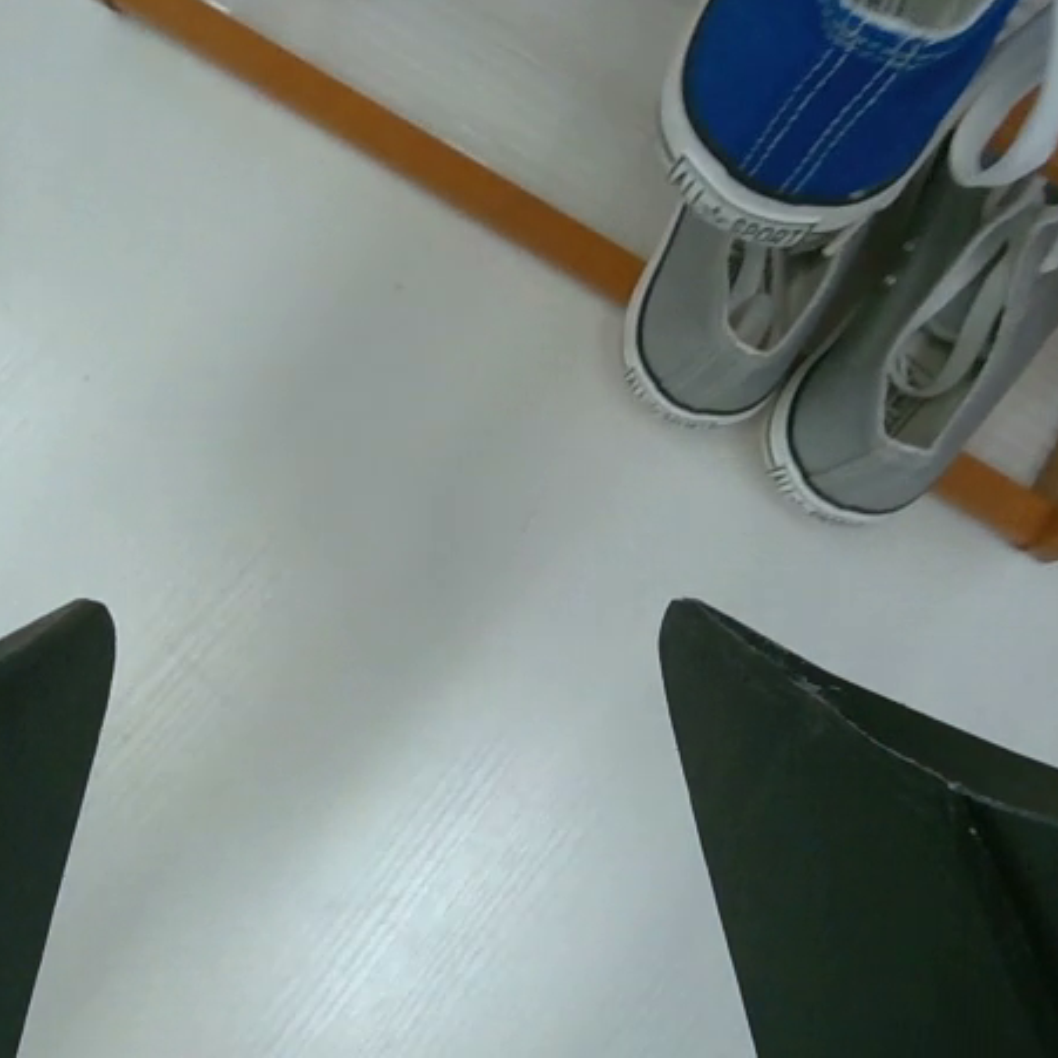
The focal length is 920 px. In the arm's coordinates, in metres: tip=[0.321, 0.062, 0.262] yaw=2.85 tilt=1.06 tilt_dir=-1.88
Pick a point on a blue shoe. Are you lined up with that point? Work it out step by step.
Blue shoe: at (838, 48)
Spot straight below the gripper: (375, 657)
Offset right in the picture: about 0.091 m
Offset up in the picture: about 0.117 m
Picture right, in the arm's axes = (cos(yaw), sin(yaw)) = (cos(2.85), sin(2.85)) = (-0.958, 0.287)
Picture up, in the arm's axes = (-sin(yaw), cos(yaw)) = (-0.287, -0.958)
Move = offset right * picture right + offset up * picture up = 0.091 * (-0.958, 0.287) + 0.117 * (-0.287, -0.958) = (-0.121, -0.086) m
New position = tip + move = (0.321, 0.062) + (-0.121, -0.086) = (0.200, -0.024) m
Distance to move = sqrt((-0.121)^2 + (-0.086)^2) = 0.148 m
Lined up (within 0.02 m)? 0.148 >= 0.02, so no
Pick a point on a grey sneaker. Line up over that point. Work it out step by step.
Grey sneaker: at (988, 273)
Spot straight below the gripper: (375, 657)
Offset right in the picture: about 0.217 m
Offset up in the picture: about 0.133 m
Picture right, in the arm's axes = (cos(yaw), sin(yaw)) = (cos(2.85), sin(2.85)) = (-0.958, 0.287)
Picture up, in the arm's axes = (-sin(yaw), cos(yaw)) = (-0.287, -0.958)
Move = offset right * picture right + offset up * picture up = 0.217 * (-0.958, 0.287) + 0.133 * (-0.287, -0.958) = (-0.246, -0.065) m
New position = tip + move = (0.321, 0.062) + (-0.246, -0.065) = (0.075, -0.003) m
Distance to move = sqrt((-0.246)^2 + (-0.065)^2) = 0.254 m
Lined up to begin with (within 0.02 m)? 0.254 >= 0.02, so no
